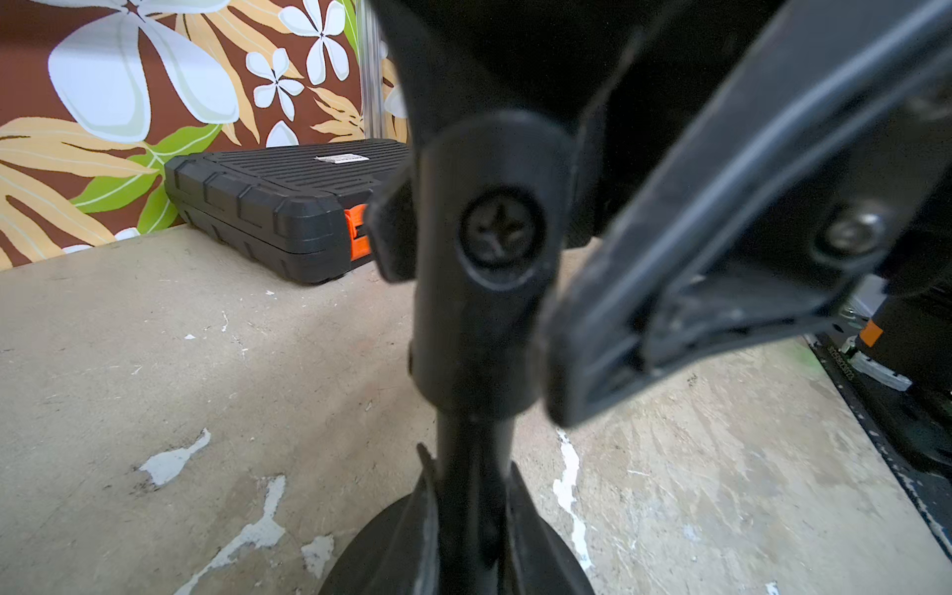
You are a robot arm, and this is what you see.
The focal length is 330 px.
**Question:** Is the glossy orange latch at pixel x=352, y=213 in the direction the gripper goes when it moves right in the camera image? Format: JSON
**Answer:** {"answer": "no"}

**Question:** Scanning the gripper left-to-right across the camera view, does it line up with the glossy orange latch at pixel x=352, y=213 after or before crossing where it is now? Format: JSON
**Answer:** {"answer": "before"}

